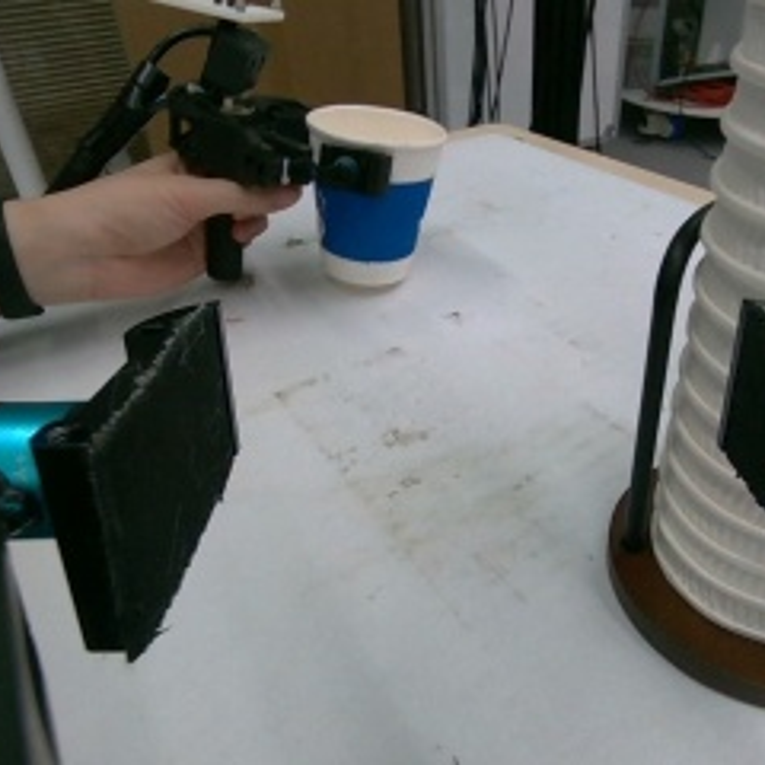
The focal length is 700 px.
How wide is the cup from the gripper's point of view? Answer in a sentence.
The span of the cup from edge to edge is 2.6 in.
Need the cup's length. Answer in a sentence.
In real life, the cup is about 4.3 in long.
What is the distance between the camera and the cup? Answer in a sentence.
The distance between the camera and the cup comes out to 14.7 in.
